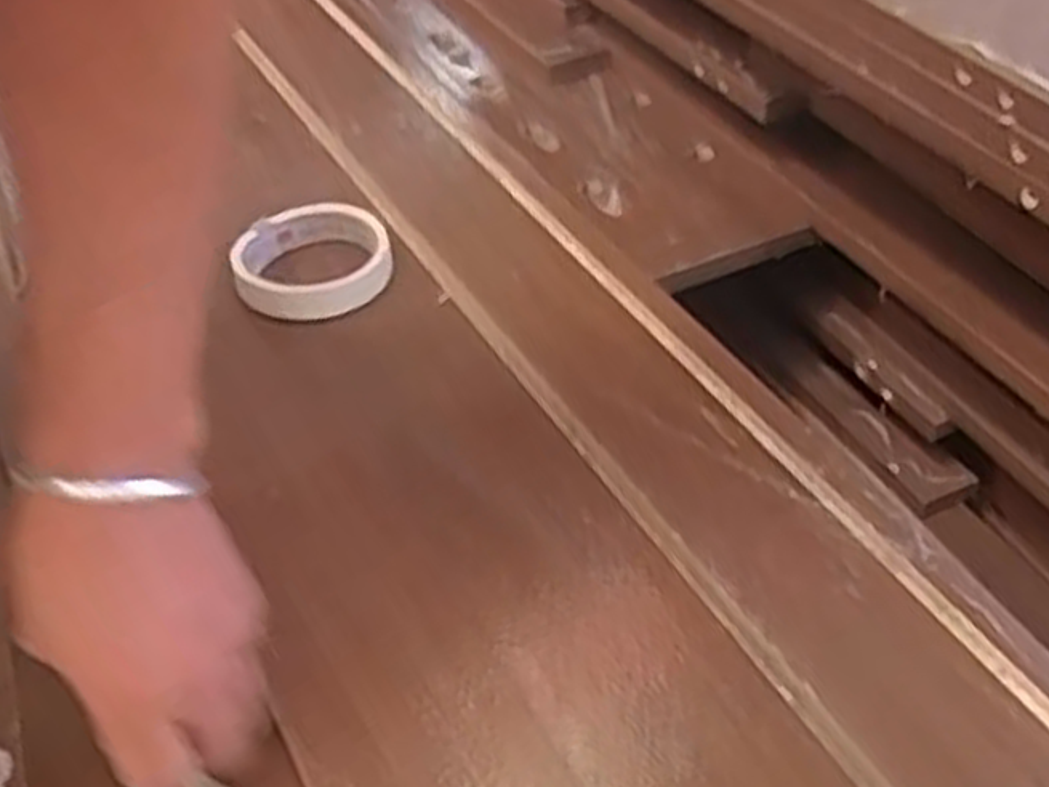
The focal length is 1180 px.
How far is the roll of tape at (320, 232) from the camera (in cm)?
71.3
